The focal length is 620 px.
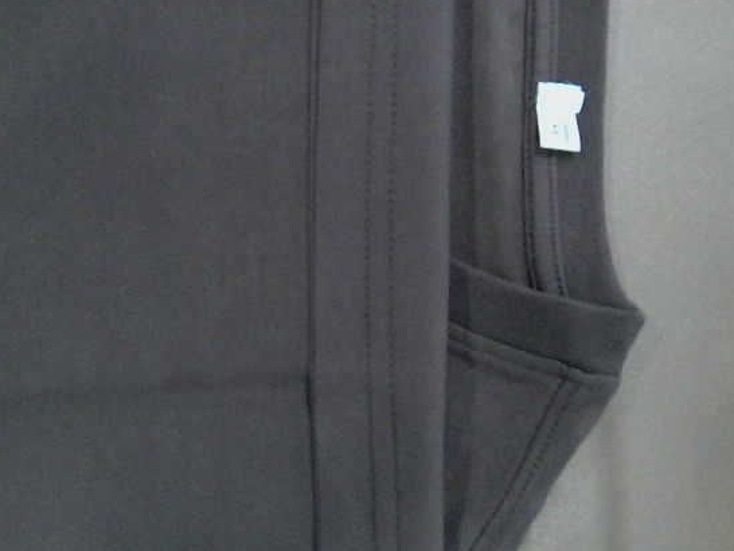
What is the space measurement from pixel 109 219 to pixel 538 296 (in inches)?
4.65

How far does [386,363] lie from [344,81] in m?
0.078

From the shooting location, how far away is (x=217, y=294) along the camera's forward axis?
0.548 feet

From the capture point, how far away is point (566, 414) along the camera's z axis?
0.571ft

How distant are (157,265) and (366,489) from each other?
82 mm

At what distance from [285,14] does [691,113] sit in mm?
119

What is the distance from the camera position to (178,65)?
0.167 m

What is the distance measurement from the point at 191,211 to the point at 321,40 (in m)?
0.059

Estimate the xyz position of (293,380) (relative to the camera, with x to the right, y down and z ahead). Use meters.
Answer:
(-0.020, 0.028, 0.168)

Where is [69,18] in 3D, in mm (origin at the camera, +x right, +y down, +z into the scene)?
(-80, -70, 165)

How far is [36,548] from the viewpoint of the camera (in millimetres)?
163

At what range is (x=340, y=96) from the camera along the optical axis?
0.556 feet

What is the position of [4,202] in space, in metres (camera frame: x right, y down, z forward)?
(-0.096, -0.020, 0.163)

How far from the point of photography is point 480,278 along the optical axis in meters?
0.172

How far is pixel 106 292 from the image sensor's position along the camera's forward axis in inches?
6.49

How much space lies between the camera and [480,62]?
0.172 meters

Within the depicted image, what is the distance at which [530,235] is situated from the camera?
17.3 centimetres

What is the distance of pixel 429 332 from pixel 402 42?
3.16 inches
